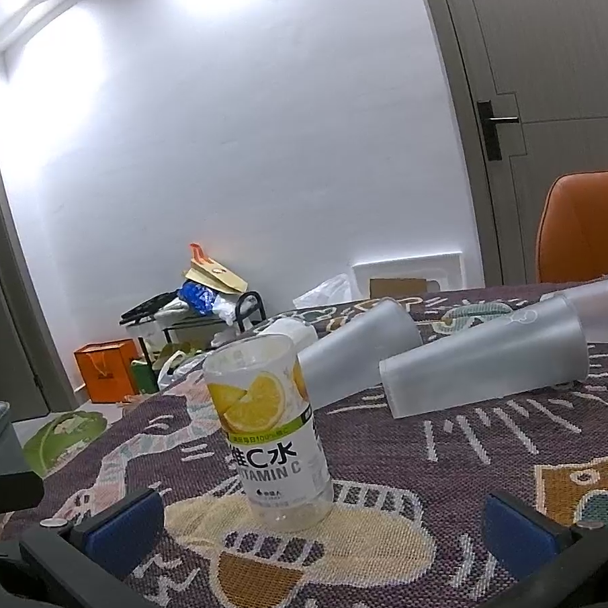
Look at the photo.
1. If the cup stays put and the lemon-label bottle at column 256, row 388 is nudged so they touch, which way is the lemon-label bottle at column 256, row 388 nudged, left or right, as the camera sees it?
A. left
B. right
B
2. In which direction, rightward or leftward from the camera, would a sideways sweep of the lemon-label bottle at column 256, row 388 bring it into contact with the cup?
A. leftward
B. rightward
B
